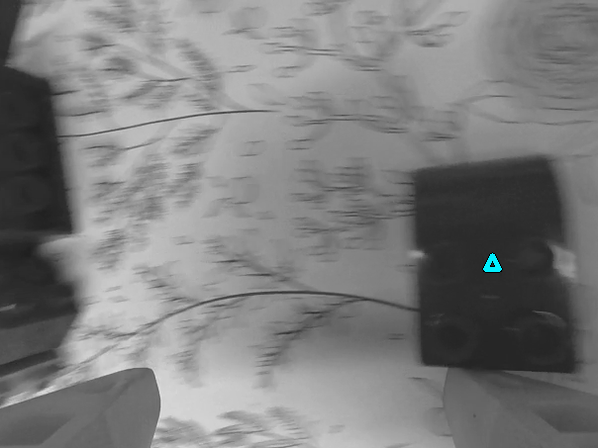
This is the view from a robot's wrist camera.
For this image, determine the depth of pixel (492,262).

0.083 m or so.

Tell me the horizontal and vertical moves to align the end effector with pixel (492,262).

0.041 m to the right and 0.032 m up to line up with pixel (492,262).

